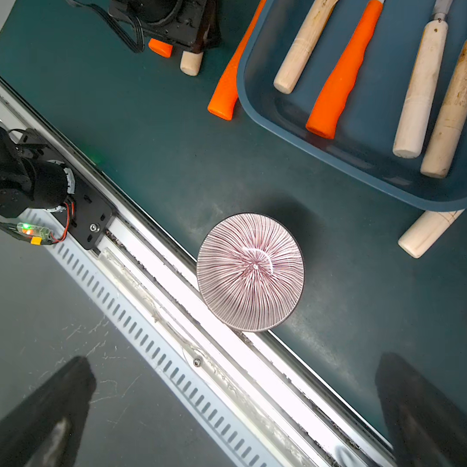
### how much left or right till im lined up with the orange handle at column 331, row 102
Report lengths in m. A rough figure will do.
Something like 0.11 metres to the right.

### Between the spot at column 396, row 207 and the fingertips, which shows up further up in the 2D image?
In the 2D image, the spot at column 396, row 207 appears further up.

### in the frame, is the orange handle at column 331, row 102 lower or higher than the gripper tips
In the frame, the orange handle at column 331, row 102 appears higher than the gripper tips.

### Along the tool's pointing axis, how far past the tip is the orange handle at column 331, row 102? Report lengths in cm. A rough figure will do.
26 centimetres more.

